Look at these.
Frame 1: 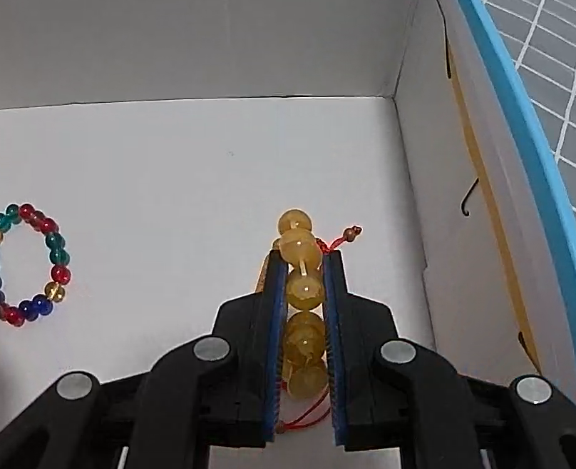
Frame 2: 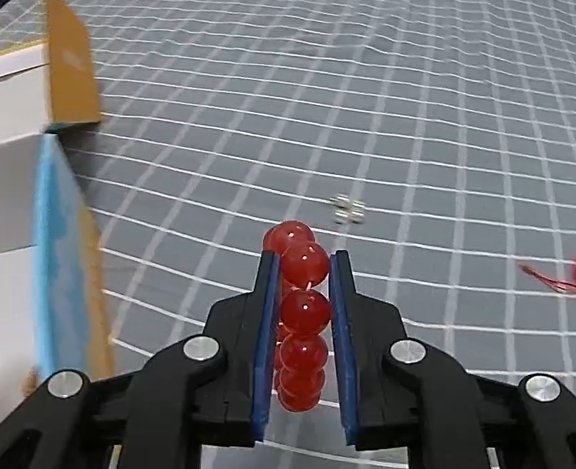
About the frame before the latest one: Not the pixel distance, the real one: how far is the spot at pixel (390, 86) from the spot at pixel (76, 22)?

approximately 18.7cm

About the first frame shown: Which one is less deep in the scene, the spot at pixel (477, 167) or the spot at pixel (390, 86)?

the spot at pixel (477, 167)

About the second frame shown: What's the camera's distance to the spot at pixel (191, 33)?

approximately 61.8cm

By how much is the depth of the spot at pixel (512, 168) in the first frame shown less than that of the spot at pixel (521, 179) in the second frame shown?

29.4cm

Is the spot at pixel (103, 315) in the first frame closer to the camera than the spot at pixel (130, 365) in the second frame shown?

yep

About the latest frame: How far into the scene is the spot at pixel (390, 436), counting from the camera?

approximately 6.8cm

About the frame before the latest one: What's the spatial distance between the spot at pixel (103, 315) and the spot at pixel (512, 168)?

approximately 18.9cm

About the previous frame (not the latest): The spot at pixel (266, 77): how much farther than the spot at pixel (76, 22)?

approximately 4.5cm

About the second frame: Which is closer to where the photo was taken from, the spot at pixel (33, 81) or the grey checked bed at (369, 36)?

the spot at pixel (33, 81)

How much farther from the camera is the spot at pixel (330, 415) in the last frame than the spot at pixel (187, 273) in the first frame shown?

6.7cm

